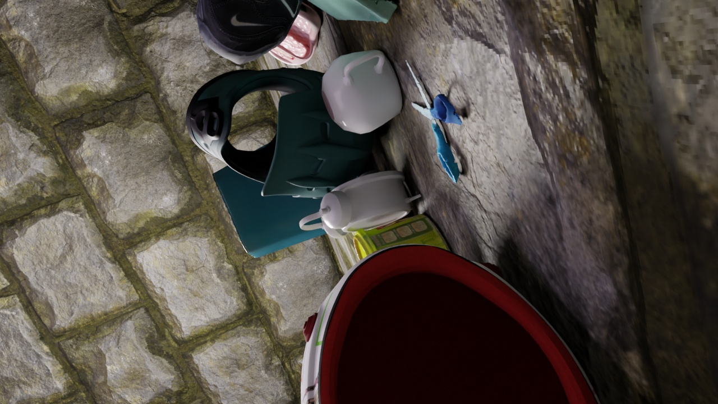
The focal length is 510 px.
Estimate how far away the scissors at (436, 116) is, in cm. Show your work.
Edge pixels: (406, 60), (461, 173)
Actual span across the line of sight ≈ 11.6 cm
Apparent span = √((461 − 406)² + (173 − 60)²) = 126 px
Depth = focal length × actual span / apparent span = 510 × 11.6 / 126 = 47.0 cm
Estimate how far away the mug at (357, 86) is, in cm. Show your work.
Edge pixels: (363, 50), (363, 133)
Actual span across the line of sight ≈ 9.2 cm
Apparent span = 133 − 50 = 83 px
Depth = focal length × actual span / apparent span = 510 × 9.2 / 83 = 56.5 cm
